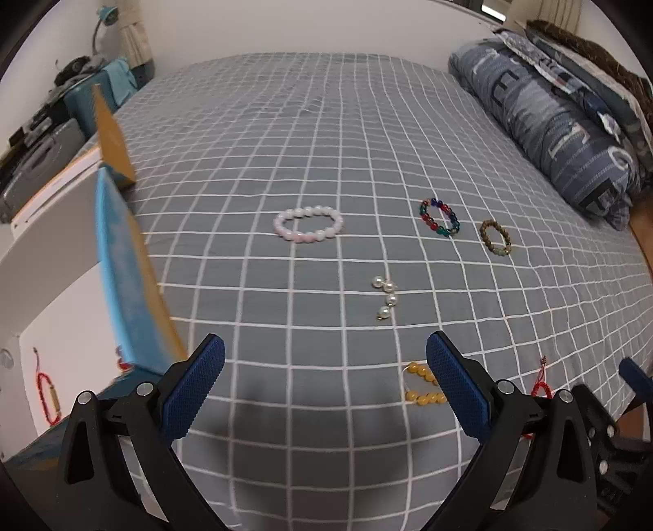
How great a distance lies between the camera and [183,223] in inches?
11.36

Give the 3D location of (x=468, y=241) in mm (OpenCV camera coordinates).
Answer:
(192, -36, 295)

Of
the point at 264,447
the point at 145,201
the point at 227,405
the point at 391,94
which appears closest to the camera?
the point at 264,447

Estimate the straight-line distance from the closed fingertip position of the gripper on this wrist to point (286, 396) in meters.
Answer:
0.10

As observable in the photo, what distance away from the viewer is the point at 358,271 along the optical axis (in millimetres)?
259

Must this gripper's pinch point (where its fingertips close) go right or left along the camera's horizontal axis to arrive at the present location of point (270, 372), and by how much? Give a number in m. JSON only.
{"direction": "left", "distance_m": 0.047}

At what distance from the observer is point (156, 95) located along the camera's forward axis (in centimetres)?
63.4

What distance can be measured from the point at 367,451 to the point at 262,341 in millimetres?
134

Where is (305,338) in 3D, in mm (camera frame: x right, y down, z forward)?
(-17, 63, 220)

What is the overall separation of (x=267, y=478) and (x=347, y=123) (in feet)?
1.98

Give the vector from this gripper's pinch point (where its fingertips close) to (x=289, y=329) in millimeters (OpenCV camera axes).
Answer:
(-32, 21, 93)

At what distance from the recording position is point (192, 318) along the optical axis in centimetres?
22.4

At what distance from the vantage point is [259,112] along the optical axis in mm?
514

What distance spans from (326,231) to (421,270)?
4.54 inches

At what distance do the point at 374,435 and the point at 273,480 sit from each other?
0.09 meters

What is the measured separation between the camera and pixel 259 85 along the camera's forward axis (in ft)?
2.10

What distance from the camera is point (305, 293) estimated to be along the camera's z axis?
0.799 ft

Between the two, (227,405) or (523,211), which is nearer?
(227,405)

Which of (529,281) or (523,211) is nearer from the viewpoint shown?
(529,281)

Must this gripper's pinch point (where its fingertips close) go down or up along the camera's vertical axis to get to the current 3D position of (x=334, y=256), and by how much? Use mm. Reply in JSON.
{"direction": "up", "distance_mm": 47}

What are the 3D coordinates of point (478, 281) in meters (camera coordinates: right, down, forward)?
(0.184, 0.016, 0.261)

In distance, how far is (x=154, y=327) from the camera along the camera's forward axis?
6.28 inches

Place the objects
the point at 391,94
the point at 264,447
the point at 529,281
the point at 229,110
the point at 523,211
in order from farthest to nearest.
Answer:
the point at 391,94, the point at 229,110, the point at 523,211, the point at 529,281, the point at 264,447

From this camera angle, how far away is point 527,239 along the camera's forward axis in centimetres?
30.7

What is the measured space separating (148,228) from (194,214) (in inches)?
2.88

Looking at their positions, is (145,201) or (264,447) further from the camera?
(145,201)

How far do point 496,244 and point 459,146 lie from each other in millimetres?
314
